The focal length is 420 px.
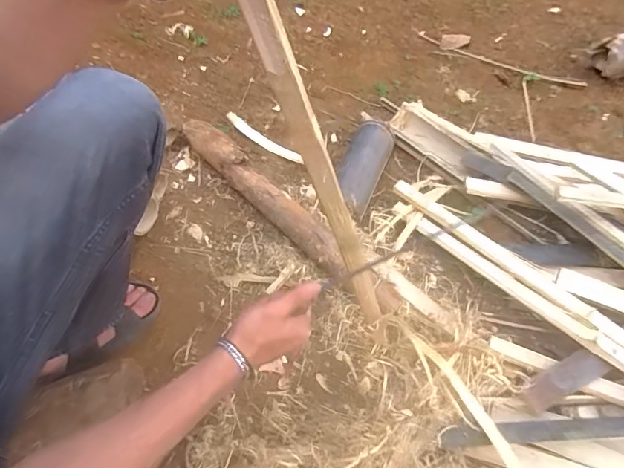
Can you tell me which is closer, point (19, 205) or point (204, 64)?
point (19, 205)

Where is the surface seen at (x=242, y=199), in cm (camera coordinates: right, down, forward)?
(-14.4, -7.2, 86.5)

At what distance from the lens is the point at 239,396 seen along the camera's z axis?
672 millimetres

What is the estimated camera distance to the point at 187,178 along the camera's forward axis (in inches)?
35.15

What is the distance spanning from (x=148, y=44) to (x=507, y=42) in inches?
39.32

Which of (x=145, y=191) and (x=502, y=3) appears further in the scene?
(x=502, y=3)

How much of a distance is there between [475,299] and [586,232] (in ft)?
0.795

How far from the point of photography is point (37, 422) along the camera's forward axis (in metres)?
0.522

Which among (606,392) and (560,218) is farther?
(560,218)

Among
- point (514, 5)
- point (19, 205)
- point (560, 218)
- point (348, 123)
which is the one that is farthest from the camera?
point (514, 5)

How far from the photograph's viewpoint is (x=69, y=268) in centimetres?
45.5

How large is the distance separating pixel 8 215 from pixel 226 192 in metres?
0.468

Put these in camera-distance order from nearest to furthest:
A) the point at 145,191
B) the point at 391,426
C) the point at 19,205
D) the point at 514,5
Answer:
the point at 19,205
the point at 145,191
the point at 391,426
the point at 514,5

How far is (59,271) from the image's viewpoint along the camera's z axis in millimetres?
448

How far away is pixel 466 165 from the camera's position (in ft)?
3.006

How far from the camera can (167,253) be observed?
79.9 cm

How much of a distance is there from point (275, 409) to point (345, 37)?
38.97 inches

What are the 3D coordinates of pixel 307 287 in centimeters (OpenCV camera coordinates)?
(-0.4, 5.7, 44.3)

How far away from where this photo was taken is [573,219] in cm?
79.0

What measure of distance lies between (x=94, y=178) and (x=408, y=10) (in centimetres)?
112.9

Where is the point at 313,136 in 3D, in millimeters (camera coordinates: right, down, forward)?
(1, -90, 385)

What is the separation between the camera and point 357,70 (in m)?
1.107

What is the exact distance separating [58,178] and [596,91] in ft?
4.068
